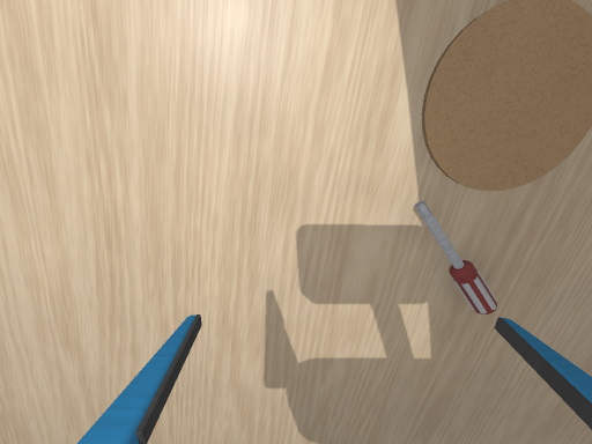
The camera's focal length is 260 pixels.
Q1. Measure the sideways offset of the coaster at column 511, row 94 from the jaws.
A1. 105 mm right.

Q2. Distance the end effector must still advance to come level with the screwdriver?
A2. Approx. 82 mm.

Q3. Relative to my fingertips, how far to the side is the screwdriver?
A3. 94 mm right.

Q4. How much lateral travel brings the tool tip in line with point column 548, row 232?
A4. 159 mm right.

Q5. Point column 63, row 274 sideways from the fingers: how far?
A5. 186 mm left.

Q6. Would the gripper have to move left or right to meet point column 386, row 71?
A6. Right.

